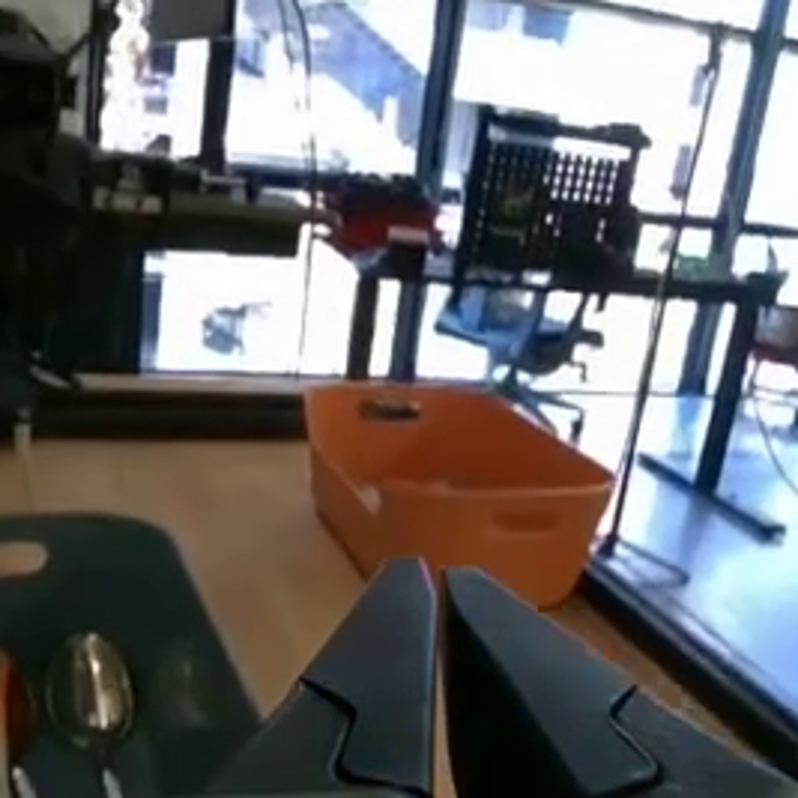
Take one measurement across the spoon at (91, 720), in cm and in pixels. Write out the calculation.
Real size ≈ 3.3 cm
Edge pixels: (52, 720), (133, 720)
Size in pixels = 133 - 52 = 81 px
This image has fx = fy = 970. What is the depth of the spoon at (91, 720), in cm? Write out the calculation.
Depth = focal length * real size / size in pixels = 970 * 3.3 / 81 = 39.5 cm
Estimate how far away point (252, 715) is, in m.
0.288
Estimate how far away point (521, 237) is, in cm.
247.7
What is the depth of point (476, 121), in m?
2.332
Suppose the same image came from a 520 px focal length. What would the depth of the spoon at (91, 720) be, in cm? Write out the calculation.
Depth = focal length * real size / size in pixels = 520 * 3.3 / 81 = 21.2 cm
